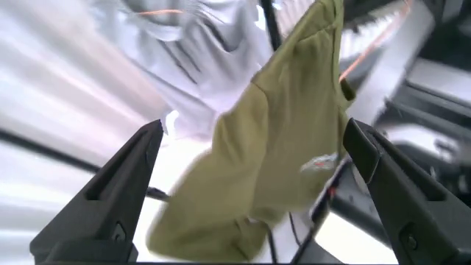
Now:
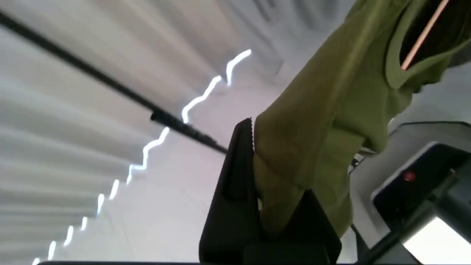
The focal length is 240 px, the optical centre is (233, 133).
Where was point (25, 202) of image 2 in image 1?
out of view
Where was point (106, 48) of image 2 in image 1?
[35, 117]
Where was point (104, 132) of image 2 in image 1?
[36, 207]
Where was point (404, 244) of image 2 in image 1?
[314, 239]
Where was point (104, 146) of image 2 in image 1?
[35, 223]
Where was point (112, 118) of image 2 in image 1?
[45, 190]
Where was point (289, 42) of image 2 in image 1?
[215, 96]
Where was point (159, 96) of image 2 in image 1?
[98, 157]
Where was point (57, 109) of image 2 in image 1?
out of view
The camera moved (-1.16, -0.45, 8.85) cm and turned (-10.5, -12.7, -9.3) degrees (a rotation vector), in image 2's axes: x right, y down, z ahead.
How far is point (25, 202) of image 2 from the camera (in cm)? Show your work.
Match in image 1: out of view, so can't triangulate
Depth by eye ≈ 130.6 cm
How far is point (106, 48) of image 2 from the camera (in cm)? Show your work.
Match in image 1: (35, 117)
Lens distortion: small
Without the rotation = (35, 117) rotated by (10.5, 12.7, 9.3) degrees = (114, 52)
Disparity in x = 114 - 106 = 8 px, too small to triangulate
Depth by eye ≈ 107.3 cm
